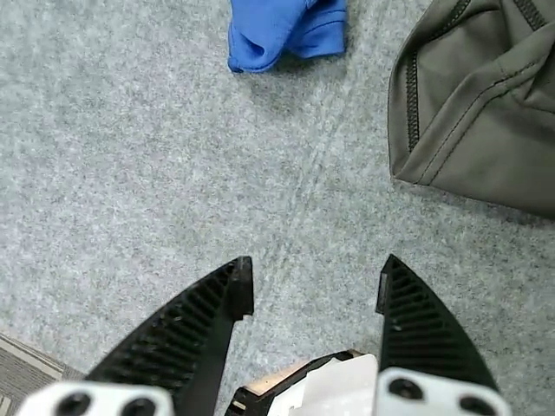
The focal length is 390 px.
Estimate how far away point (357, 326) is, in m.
0.252
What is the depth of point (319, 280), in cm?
25.6
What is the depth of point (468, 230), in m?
0.235
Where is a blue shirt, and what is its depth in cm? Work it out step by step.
Location: (286, 29)
Edges: (228, 36), (343, 36)
Span in pixels = 343 − 228 = 115 px
Real span ≈ 6.9 cm
Depth = focal length × real span ÷ span in pixels = 390 × 6.9 ÷ 115 = 23.4 cm
